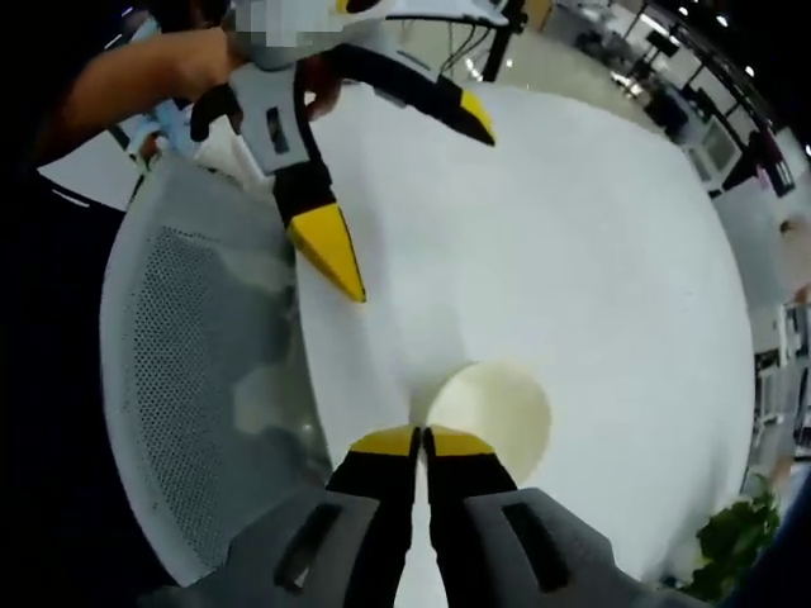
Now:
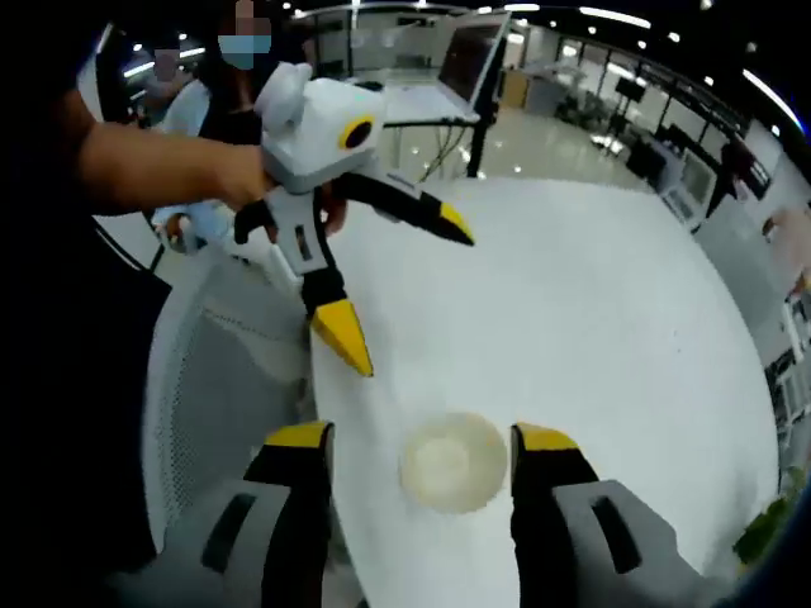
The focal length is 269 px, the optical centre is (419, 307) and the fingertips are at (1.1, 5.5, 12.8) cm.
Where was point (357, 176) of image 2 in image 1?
[358, 49]
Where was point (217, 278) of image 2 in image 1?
[175, 188]
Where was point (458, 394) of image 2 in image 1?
[460, 321]
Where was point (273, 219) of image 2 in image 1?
[238, 105]
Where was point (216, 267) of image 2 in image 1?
[172, 177]
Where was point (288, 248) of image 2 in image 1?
[255, 139]
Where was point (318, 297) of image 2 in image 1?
[296, 203]
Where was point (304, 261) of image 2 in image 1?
[277, 154]
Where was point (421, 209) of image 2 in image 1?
[436, 96]
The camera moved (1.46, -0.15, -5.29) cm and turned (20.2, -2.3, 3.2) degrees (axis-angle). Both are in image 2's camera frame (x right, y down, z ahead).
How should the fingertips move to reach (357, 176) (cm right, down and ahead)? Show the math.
Same point in image 1: (358, 49)
Lens distortion: too large to triangulate
Depth by eye ≈ 19.4 cm
Right of the camera ≈ -4.9 cm
Down from the camera ≈ -10.5 cm
Offset = (right, down, depth) − fingertips = (-4.9, -10.5, 19.4) − (1.1, 5.5, 12.8) = (-6.0, -16.0, 6.6) cm
Is that point where the fingertips would close? no
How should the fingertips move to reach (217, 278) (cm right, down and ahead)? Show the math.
Same point in image 1: (175, 188)
Lens distortion: too large to triangulate
Depth by eye ≈ 21.1 cm
Right of the camera ≈ -20.1 cm
Down from the camera ≈ -3.0 cm
Offset = (right, down, depth) − fingertips = (-20.1, -3.0, 21.1) − (1.1, 5.5, 12.8) = (-21.2, -8.5, 8.3) cm
Is that point where the fingertips would close? no
